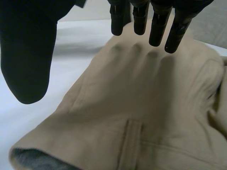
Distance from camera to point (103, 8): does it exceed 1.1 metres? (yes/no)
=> no
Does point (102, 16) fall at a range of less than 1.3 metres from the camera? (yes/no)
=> yes
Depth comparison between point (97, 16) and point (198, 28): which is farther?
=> point (97, 16)
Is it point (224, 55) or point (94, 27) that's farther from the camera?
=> point (94, 27)
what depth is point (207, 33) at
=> 0.616 metres
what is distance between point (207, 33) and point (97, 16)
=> 0.555 metres
